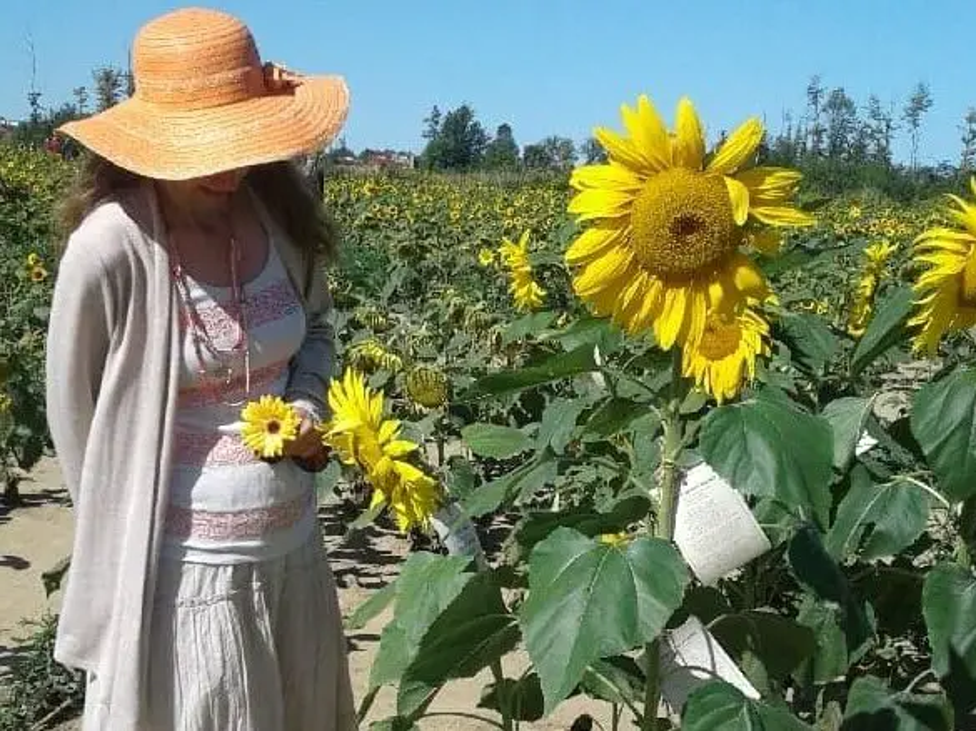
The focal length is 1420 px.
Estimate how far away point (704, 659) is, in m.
1.35
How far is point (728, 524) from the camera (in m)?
1.25
